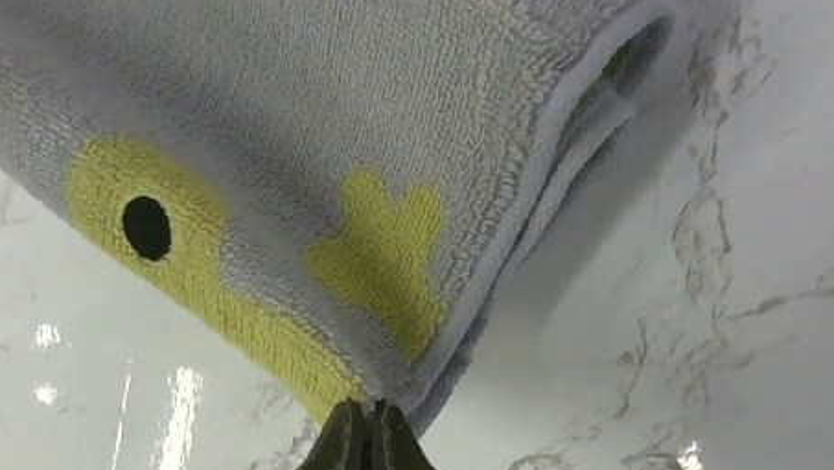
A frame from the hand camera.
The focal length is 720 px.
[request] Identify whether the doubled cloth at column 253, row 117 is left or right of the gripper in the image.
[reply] left
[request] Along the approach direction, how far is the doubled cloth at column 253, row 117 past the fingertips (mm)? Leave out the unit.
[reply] 73
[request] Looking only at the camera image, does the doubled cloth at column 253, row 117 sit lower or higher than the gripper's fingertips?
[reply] higher
